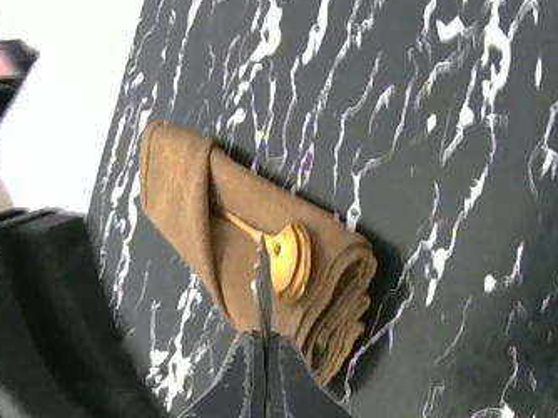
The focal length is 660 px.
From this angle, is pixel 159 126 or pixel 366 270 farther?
pixel 159 126

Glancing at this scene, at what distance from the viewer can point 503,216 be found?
293 mm

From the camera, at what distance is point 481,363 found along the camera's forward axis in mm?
286

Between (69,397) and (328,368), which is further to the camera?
(328,368)

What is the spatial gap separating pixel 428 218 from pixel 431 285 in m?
0.033

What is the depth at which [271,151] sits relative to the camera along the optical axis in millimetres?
442

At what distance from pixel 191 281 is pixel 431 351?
23.3cm

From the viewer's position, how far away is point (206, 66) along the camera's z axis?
0.532 meters

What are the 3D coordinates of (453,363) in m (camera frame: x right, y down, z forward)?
(0.081, 0.072, 0.298)

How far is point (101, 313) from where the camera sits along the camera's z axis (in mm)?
201

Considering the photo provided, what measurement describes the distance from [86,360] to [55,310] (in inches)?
0.68

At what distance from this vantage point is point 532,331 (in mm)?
271

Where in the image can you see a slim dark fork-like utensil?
[263, 295]

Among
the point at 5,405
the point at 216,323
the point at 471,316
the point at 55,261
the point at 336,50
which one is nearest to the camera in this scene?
the point at 5,405

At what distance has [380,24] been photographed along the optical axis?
1.247 feet

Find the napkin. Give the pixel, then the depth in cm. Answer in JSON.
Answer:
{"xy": [211, 224], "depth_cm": 44.2}

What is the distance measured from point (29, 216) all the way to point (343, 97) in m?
0.232

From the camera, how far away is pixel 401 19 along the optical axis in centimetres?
36.7

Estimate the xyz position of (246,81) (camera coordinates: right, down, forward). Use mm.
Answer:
(-23, -91, 480)
